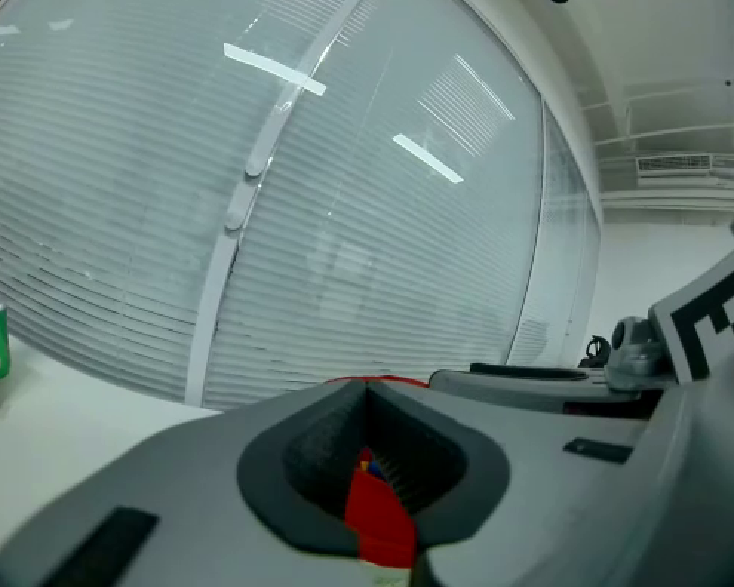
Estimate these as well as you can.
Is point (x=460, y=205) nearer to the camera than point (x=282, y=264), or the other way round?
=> Point (x=282, y=264).
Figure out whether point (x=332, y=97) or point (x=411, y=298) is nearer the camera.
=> Point (x=332, y=97).
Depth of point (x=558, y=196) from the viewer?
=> 36.6 in.
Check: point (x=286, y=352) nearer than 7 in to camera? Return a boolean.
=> False
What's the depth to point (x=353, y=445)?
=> 3.7 in.
